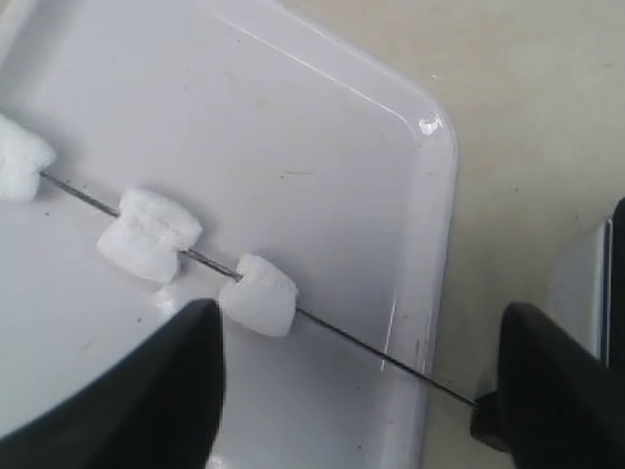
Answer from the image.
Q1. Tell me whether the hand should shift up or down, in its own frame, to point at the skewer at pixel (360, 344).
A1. Down.

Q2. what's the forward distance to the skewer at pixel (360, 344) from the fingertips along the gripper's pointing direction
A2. 0.112 meters.

